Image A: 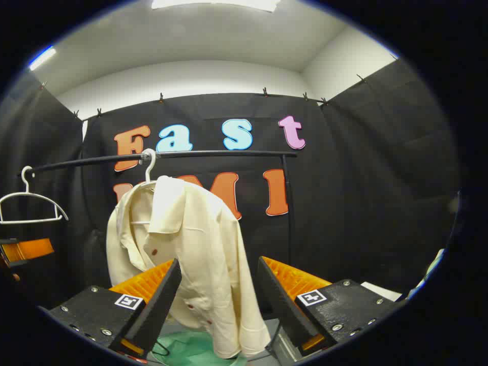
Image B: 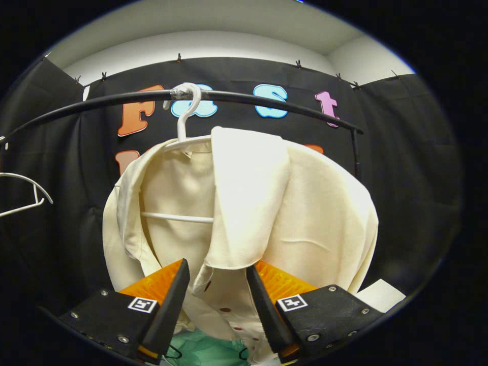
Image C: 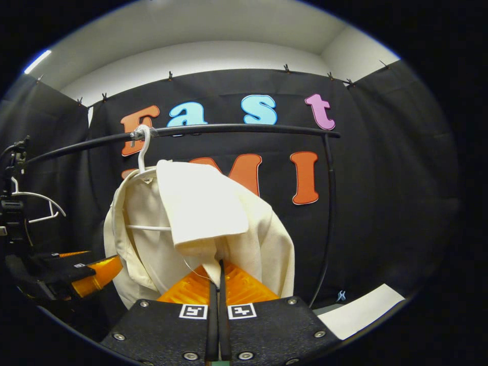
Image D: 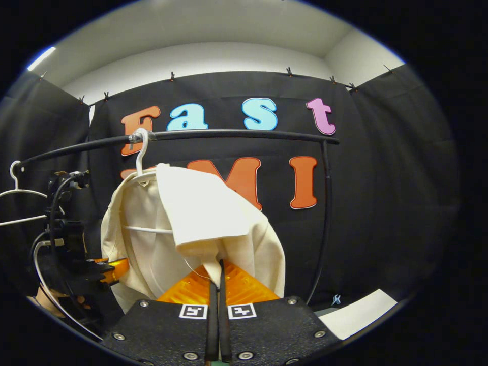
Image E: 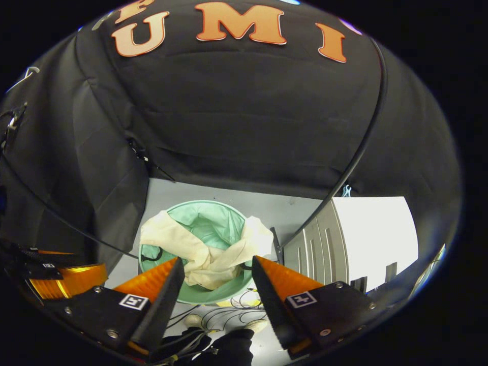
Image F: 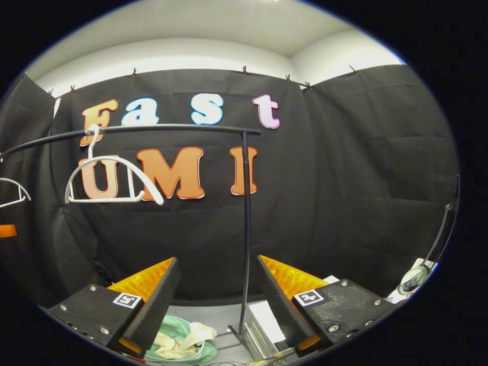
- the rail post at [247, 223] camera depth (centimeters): 47.8
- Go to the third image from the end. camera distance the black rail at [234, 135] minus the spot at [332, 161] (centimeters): -57.1
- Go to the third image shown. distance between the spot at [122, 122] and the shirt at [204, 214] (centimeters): 113.2
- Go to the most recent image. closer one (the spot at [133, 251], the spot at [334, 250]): spot at [133, 251]
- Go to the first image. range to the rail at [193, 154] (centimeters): 41.7
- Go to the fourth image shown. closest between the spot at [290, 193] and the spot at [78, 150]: spot at [78, 150]
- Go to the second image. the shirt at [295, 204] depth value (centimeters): 13.9
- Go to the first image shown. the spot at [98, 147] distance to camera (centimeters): 83.1
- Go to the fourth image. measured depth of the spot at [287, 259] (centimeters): 83.5
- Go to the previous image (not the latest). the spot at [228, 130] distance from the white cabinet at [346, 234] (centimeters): 73.6
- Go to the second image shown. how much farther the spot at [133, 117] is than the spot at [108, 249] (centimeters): 46.2
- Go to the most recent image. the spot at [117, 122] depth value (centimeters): 71.3
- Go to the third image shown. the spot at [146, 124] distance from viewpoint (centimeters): 81.7
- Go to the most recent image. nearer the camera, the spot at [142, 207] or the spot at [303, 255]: spot at [142, 207]
